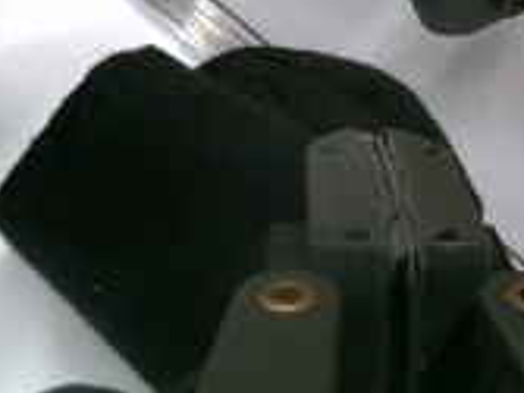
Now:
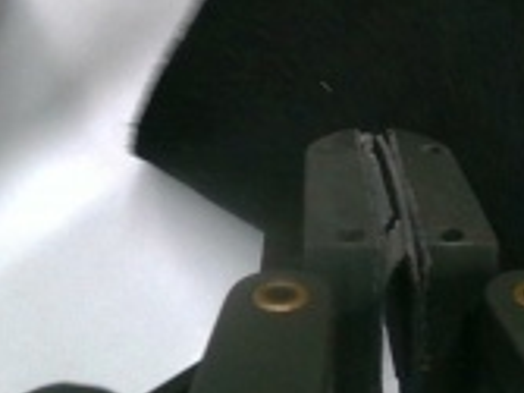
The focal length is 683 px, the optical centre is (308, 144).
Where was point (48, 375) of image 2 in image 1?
out of view
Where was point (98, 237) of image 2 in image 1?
out of view
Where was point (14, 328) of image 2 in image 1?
out of view
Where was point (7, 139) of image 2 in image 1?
out of view
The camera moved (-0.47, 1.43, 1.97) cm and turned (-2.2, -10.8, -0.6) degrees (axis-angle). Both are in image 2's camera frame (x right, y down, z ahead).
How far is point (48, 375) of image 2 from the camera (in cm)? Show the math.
In image 1: out of view, so can't triangulate
Estimated depth: about 11.4 cm
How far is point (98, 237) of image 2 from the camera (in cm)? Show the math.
In image 1: out of view, so can't triangulate
Estimated depth: about 12.4 cm
